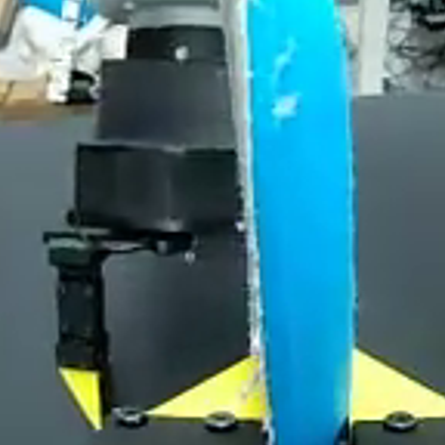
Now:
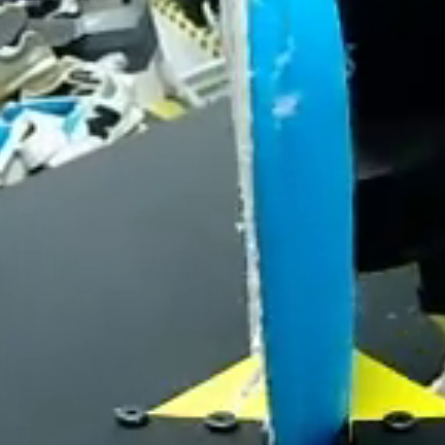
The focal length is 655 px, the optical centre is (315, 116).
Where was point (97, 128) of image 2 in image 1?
hidden
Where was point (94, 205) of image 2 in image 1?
hidden
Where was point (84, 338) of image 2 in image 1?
[33, 390]
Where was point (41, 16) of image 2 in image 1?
out of view
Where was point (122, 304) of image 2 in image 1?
hidden
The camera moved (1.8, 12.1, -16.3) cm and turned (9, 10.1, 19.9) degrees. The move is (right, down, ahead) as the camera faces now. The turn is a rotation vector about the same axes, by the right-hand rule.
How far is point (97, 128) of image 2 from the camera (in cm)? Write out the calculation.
In image 1: hidden, so can't triangulate
Estimated depth: about 120.5 cm
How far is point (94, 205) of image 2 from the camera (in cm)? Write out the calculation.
In image 1: hidden, so can't triangulate
Estimated depth: about 62.9 cm
